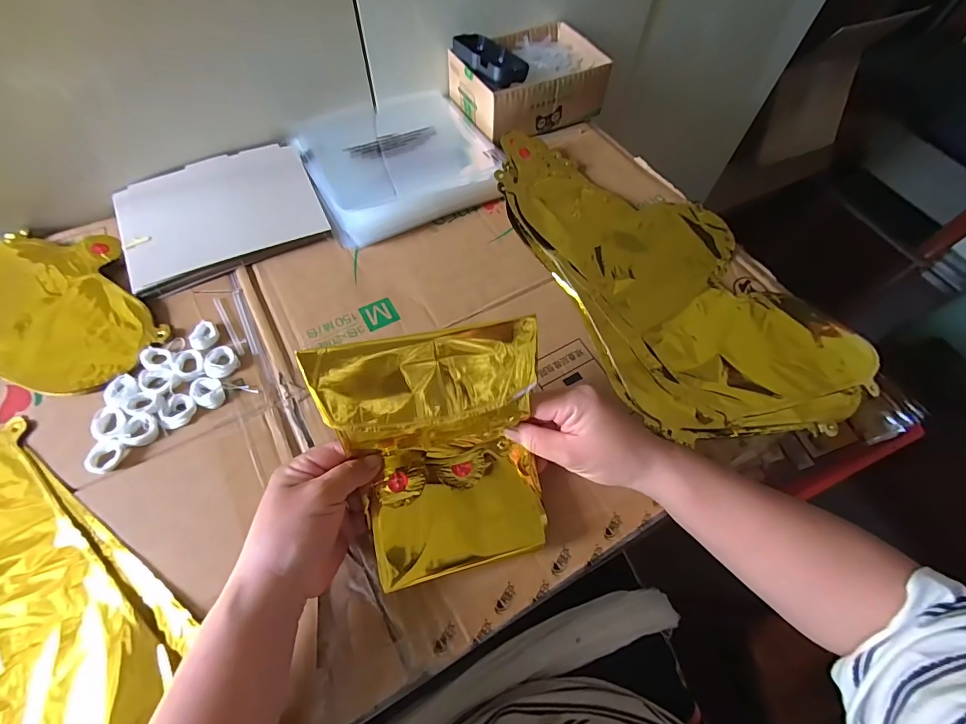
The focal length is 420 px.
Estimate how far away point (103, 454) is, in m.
0.340
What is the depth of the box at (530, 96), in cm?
57.3
